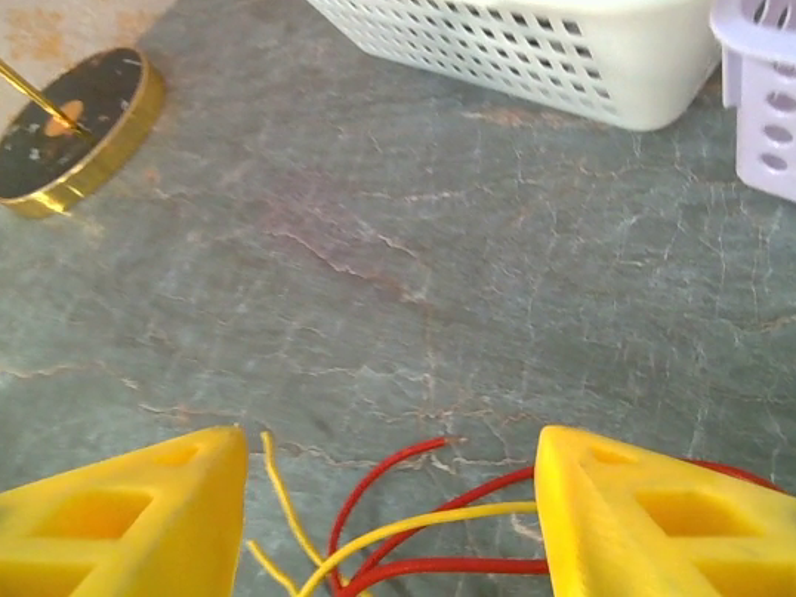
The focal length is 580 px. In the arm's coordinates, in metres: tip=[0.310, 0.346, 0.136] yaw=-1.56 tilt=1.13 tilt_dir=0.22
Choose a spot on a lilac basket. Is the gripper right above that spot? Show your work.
Lilac basket: pixel (761, 5)
Spot straight below the gripper: (544, 553)
Offset right in the picture ≈ 0.099 m
Offset up in the picture ≈ 0.127 m
Picture right, in the arm's axes = (cos(yaw), sin(yaw)) = (cos(-1.56), sin(-1.56)) = (0.011, -1.000)
Picture up, in the arm's axes = (-sin(yaw), cos(yaw)) = (1.000, 0.011)
Move = offset right · picture right + offset up · picture up = 0.099 · (0.011, -1.000) + 0.127 · (1.000, 0.011) = (0.128, -0.098) m
Goal = tip + move = (0.310, 0.346) + (0.128, -0.098) = (0.438, 0.248) m
Distance to move = √(0.128² + (-0.098)²) = 0.161 m
Lined up (within 0.02 m)? 0.161 ≥ 0.02, so no
